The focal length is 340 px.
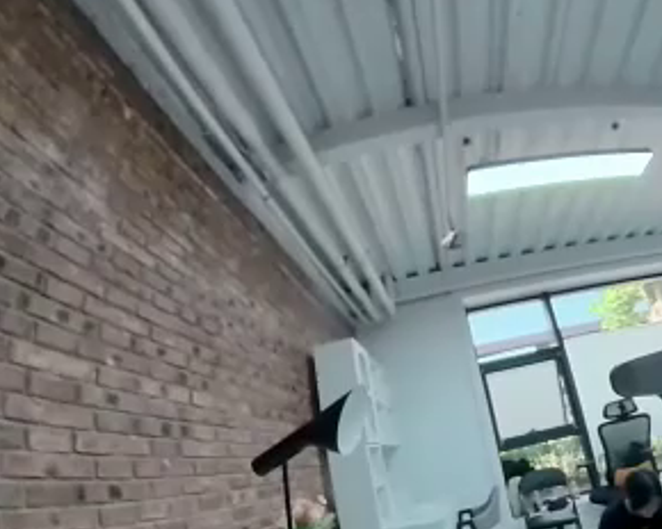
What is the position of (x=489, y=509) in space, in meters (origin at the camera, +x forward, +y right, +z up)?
(1.769, 1.023, -1.651)

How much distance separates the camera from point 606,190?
8.071 ft

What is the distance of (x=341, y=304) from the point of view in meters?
3.30

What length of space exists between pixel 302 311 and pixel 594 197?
8.628 ft

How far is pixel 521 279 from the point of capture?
10.703 feet

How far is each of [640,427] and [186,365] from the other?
318.1cm

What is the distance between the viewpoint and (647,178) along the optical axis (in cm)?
227.1

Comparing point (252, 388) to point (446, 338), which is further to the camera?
point (446, 338)

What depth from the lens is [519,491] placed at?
2156 mm

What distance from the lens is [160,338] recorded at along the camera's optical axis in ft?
3.73

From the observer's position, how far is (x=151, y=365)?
1055 millimetres

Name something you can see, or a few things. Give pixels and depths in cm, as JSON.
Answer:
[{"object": "lamp", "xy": [302, 438], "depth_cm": 66.5}]

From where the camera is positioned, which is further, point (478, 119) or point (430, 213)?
point (430, 213)

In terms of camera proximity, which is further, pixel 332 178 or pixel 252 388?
pixel 332 178

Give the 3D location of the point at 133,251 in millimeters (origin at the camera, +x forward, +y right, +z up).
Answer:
(1155, -638, 67)

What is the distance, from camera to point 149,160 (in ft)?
4.46

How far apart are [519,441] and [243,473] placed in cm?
270.3

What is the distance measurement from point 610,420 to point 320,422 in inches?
118.07
